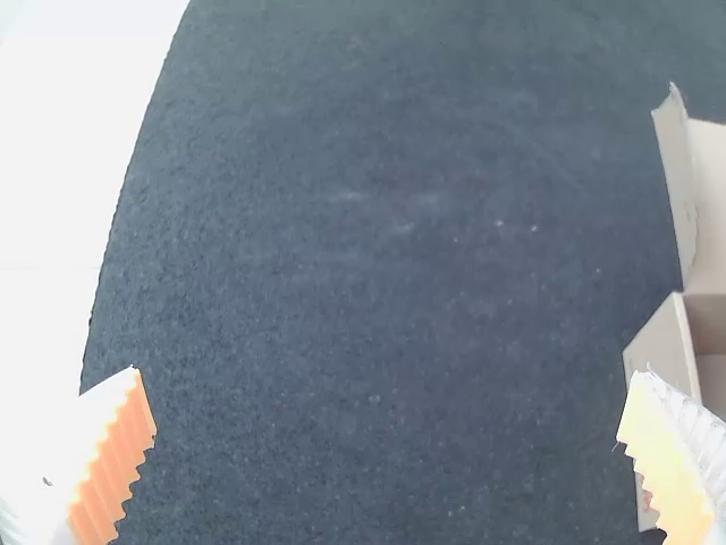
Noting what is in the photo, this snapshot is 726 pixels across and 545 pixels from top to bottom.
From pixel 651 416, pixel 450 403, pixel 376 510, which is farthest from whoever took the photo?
pixel 450 403

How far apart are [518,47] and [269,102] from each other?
241 millimetres

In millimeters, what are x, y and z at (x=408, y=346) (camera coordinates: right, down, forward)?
(11, 40, 398)

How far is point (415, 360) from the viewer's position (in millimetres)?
394

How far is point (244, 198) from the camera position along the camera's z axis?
448 millimetres

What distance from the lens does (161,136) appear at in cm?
47.6

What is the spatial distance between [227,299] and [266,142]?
0.139m

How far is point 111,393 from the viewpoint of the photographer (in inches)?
4.37

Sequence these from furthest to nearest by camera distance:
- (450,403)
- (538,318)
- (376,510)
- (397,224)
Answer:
(397,224), (538,318), (450,403), (376,510)

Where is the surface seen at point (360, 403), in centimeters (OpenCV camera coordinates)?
(-1.9, 7.3, 37.8)

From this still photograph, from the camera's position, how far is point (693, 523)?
87mm

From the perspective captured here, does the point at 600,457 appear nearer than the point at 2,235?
Yes

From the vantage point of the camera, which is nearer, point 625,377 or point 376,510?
point 376,510

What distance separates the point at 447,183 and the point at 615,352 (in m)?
0.175

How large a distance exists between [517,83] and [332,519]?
0.391 metres

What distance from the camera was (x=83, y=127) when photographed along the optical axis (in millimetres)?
492

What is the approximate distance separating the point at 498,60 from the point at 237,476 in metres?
0.416

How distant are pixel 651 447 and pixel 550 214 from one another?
360 millimetres

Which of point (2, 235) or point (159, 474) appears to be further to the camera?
point (2, 235)

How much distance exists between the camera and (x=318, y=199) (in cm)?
45.0

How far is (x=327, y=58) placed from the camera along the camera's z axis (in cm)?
52.7

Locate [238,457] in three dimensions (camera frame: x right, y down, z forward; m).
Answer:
(-0.092, 0.104, 0.357)

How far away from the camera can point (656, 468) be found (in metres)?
0.107
